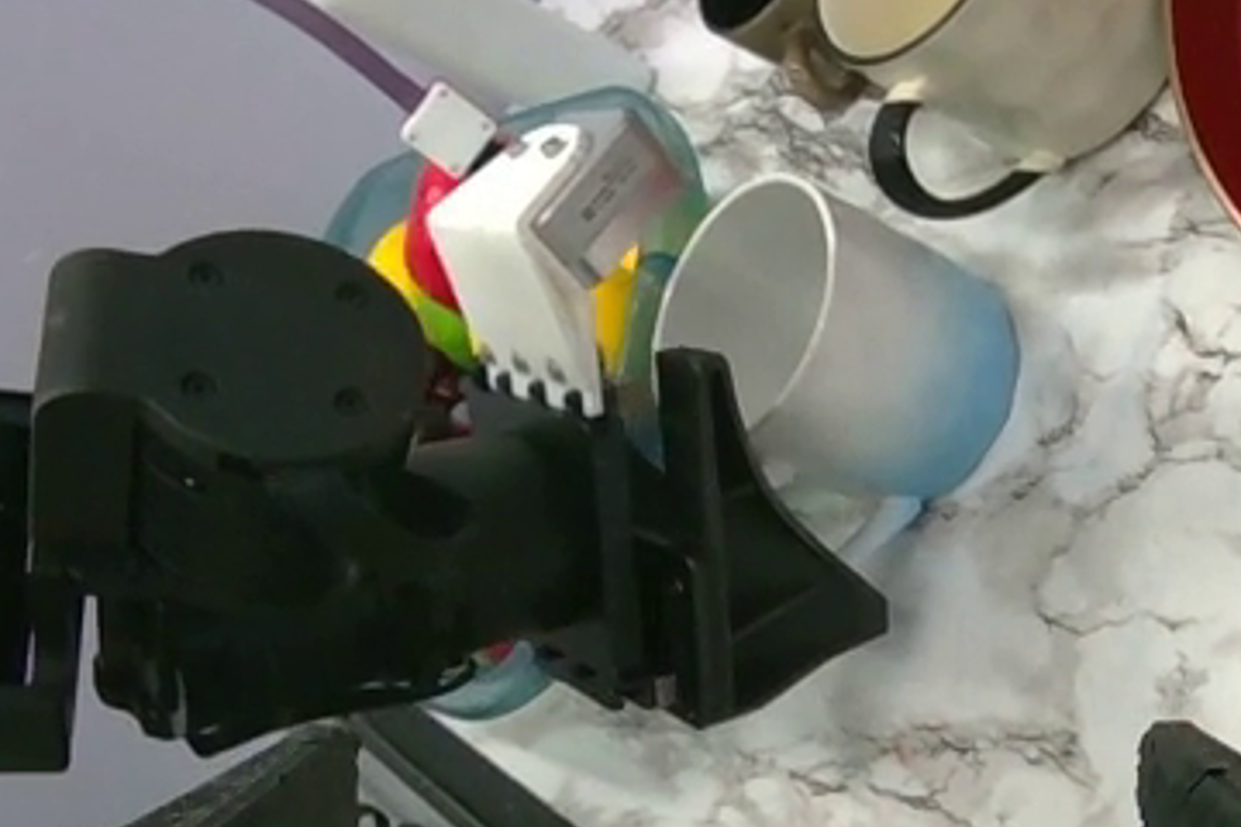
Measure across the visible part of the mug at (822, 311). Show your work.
Actual span ≈ 11.8 cm
Edges: (724, 198), (966, 476)
Apparent span = √((966 − 724)² + (476 − 198)²) = 369 px
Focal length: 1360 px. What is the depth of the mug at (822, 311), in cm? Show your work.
Depth = focal length × actual span ÷ apparent span = 1360 × 11.8 ÷ 369 = 43.5 cm
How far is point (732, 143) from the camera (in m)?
0.60
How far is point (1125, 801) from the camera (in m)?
0.38
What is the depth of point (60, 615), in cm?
27.7
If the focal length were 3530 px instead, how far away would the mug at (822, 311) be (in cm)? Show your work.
Depth = focal length × actual span ÷ apparent span = 3530 × 11.8 ÷ 369 = 112.9 cm
